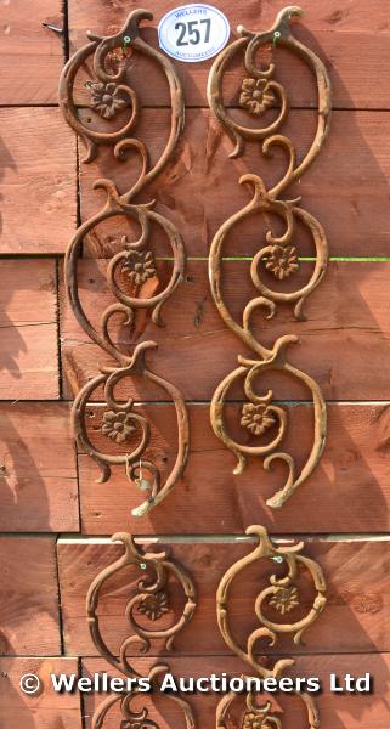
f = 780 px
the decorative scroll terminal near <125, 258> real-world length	19.3 inches
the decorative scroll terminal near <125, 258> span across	4.5 inches
